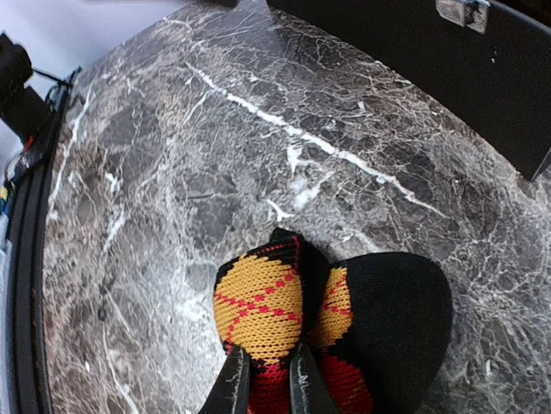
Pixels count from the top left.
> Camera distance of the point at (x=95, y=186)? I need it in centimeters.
21.0 cm, roughly.
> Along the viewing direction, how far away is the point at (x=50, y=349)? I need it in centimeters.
Roughly 14.0 cm from the viewpoint.
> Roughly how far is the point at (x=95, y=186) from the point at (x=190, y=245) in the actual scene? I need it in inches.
Around 4.7 in.
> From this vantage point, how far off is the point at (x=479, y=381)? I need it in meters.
The depth is 0.083 m.
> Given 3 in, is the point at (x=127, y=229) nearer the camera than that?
nope
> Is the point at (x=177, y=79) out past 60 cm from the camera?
nope
